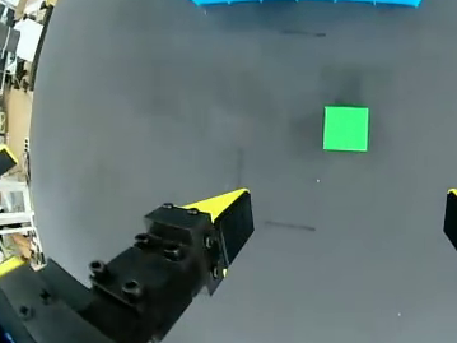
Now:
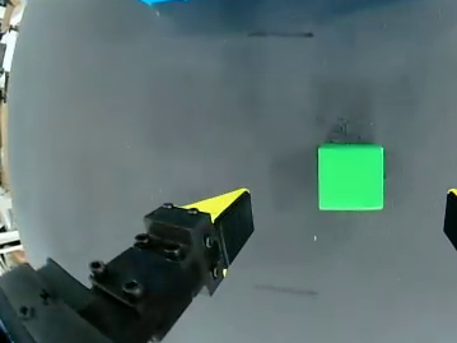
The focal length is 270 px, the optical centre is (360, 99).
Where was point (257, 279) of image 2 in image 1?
[268, 218]
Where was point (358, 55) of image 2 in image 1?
[356, 51]
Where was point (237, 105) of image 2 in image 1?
[267, 82]
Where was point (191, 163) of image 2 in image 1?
[227, 124]
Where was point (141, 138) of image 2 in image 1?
[186, 105]
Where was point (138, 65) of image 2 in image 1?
[186, 50]
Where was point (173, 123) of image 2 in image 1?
[215, 94]
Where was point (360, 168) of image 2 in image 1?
[351, 123]
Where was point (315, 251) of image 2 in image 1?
[315, 194]
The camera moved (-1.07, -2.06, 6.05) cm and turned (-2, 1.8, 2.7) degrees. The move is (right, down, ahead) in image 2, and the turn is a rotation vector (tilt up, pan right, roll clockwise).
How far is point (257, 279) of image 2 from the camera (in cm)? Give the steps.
Match in image 1: (268, 218)
Lens distortion: too large to triangulate
Depth ≈ 13.2 cm
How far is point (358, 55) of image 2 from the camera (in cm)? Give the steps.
Match in image 1: (356, 51)
Lens distortion: small
With the camera's turn undone = (356, 51) rotated by (2, -1.8, -2.7) degrees = (345, 42)
Shift in x = 345 − 358 = -13 px
Pixels from centre = 345 − 360 = -15 px
Depth = (focal length × move right − pixels from centre × move ahead) ÷ shift = (270 × (-1.07) − (-15) × 6.05) ÷ (-13) = (-288.9 − (-90.75)) ÷ (-13) = -198.15 ÷ (-13) = 15.2 cm
